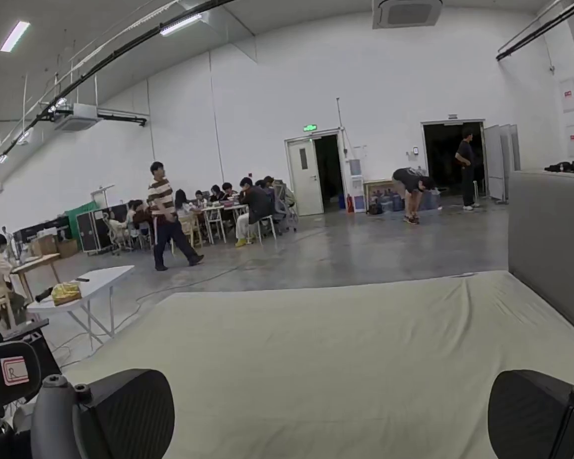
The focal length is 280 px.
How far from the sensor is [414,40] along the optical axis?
18.380 ft

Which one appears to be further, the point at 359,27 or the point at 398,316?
the point at 359,27

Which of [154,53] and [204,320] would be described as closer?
[204,320]

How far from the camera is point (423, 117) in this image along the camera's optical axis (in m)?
6.002

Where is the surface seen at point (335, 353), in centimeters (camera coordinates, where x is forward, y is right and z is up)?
(87.9, 15.2, -41.4)

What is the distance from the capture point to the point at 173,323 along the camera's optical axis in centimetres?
131.3

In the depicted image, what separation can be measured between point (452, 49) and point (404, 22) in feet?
11.632

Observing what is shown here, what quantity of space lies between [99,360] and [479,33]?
8.978 meters

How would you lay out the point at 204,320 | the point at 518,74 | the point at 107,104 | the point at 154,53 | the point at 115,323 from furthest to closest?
the point at 107,104
the point at 154,53
the point at 518,74
the point at 115,323
the point at 204,320

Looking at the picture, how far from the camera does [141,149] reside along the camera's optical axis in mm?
8418

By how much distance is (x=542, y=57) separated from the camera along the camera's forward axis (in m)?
4.468

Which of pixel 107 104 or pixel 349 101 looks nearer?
pixel 349 101

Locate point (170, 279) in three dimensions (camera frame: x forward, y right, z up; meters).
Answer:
(3.803, -1.665, -0.696)

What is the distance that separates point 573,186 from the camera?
569 mm

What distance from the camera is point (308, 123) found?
685.2 centimetres

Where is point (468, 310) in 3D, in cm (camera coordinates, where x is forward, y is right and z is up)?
(90.7, 69.2, -31.7)

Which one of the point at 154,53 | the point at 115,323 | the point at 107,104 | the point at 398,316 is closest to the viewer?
the point at 398,316

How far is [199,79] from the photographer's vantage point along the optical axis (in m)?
7.413

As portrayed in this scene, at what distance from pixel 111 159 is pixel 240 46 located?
19.971 feet

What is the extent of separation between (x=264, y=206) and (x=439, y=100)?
195.71 inches

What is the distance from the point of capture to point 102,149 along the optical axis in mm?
8790

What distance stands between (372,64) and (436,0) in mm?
3675

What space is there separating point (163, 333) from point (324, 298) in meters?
0.793
